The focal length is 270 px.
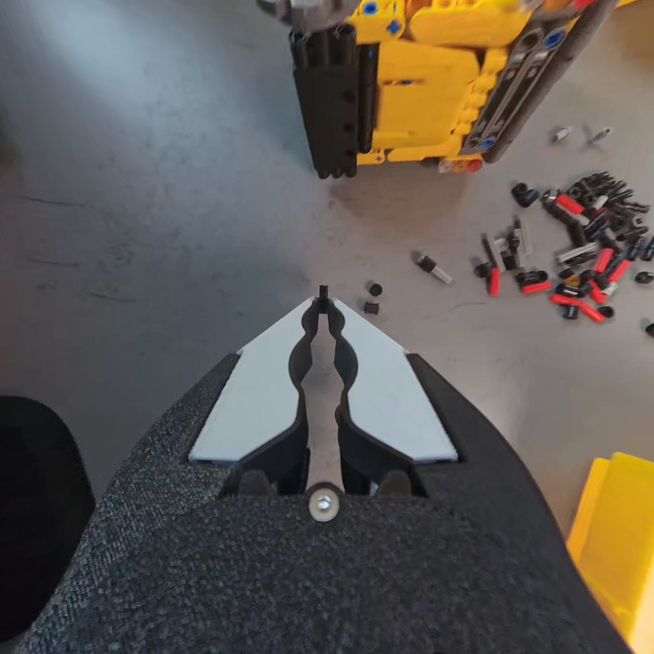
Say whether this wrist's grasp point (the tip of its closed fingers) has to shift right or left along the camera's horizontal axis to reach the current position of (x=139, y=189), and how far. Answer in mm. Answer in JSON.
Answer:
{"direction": "left", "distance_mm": 116}

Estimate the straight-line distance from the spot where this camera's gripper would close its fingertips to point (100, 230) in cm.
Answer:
14.6

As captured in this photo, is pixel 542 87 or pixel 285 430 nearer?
pixel 285 430

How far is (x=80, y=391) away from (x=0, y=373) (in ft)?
0.158

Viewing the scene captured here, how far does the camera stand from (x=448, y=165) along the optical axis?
0.520ft

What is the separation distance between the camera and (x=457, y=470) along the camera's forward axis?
0.201 ft

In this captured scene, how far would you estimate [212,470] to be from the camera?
6.1 centimetres

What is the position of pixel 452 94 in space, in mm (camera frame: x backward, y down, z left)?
(-115, -98, -53)

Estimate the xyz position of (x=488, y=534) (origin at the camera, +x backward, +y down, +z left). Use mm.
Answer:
(-48, 36, -28)

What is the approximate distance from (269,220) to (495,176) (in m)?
0.145

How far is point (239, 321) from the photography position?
6.57 inches

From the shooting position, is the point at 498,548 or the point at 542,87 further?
the point at 542,87

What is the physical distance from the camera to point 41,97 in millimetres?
171

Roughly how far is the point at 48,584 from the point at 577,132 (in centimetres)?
40.0

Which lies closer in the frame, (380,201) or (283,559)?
(283,559)

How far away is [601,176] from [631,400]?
139 mm

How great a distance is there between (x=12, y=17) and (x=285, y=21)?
0.239 meters

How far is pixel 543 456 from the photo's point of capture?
16.6cm

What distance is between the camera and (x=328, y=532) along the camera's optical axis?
0.165 feet

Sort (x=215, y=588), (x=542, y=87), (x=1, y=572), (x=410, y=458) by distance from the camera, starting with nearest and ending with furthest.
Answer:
(x=215, y=588), (x=410, y=458), (x=542, y=87), (x=1, y=572)

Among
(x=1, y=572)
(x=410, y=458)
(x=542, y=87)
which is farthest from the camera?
(x=1, y=572)

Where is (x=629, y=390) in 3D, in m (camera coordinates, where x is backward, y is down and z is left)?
(-0.169, 0.039, -0.186)

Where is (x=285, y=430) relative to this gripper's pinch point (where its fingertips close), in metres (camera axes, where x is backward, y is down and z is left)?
(0.083, 0.041, 0.010)

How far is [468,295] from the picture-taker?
17.0 centimetres

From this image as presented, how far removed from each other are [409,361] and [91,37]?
0.902 ft

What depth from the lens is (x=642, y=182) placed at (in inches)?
6.88

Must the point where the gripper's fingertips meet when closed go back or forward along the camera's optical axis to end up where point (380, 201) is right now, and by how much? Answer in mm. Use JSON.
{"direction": "forward", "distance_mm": 20}
